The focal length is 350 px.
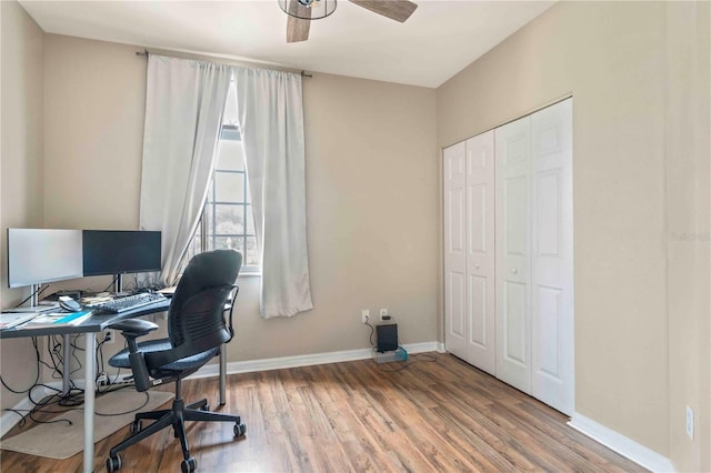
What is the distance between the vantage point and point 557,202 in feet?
7.87

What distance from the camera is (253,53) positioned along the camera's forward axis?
3055 millimetres

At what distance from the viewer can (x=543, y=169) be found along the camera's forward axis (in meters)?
2.50

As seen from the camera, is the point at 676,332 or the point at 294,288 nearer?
the point at 676,332

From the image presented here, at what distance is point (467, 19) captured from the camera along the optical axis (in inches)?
101

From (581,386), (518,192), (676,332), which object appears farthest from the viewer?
(518,192)

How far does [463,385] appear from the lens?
112 inches

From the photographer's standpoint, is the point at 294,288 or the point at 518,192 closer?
the point at 518,192

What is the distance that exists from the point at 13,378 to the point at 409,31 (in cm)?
372

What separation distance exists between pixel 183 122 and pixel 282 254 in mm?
1410

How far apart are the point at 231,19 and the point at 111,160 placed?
4.88ft

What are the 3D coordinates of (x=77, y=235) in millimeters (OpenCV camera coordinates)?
(-1980, -4, 2477)

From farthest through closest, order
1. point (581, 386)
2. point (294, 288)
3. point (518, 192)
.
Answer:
1. point (294, 288)
2. point (518, 192)
3. point (581, 386)

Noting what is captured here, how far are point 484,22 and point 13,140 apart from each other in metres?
3.37

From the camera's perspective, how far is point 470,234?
10.8 feet

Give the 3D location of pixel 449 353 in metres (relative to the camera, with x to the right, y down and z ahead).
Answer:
(0.97, 1.21, 3.60)

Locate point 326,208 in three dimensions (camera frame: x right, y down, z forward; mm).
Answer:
(-288, -277, 3408)

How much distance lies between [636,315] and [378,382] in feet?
6.11

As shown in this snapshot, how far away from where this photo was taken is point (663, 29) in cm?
177

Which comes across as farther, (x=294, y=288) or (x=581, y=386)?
(x=294, y=288)

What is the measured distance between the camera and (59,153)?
108 inches

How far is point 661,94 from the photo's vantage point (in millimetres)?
1777

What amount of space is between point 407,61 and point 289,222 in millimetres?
1834
